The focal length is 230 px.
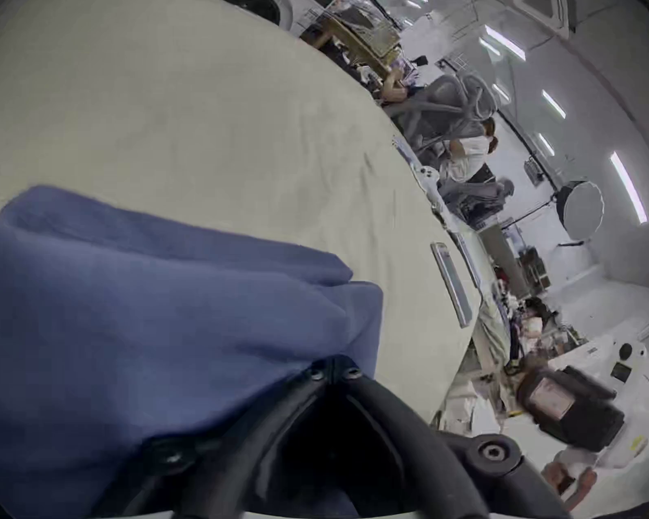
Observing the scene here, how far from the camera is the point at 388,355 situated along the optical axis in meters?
0.179

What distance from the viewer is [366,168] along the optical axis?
308mm

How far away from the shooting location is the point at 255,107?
185 mm

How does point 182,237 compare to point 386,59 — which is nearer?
point 182,237

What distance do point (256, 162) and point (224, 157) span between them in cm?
2.7

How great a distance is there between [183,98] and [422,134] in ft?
3.620

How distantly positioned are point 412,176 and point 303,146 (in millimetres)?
399

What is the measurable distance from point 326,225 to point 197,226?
106 millimetres

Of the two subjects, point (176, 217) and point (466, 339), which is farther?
point (466, 339)

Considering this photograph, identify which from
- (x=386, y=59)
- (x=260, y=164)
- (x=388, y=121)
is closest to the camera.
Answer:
(x=260, y=164)

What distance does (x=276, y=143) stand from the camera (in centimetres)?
18.5

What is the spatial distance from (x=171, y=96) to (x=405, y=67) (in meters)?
2.043

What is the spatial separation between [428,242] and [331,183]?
23.1 cm

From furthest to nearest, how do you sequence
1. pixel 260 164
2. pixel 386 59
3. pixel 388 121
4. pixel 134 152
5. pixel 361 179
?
pixel 386 59 > pixel 388 121 > pixel 361 179 > pixel 260 164 > pixel 134 152

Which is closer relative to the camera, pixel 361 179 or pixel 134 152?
pixel 134 152

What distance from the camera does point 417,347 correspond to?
213mm

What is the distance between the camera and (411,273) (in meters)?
0.267

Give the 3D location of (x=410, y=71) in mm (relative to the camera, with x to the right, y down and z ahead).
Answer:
(709, -1550, 1416)

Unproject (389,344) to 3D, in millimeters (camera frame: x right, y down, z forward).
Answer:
(55, 72, 184)

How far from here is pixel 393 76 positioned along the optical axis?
1.120 m

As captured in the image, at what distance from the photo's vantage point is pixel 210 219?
114 millimetres

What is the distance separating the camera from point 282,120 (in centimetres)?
20.9

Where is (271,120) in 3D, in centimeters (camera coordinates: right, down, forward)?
(-5.1, -13.5, 19.6)
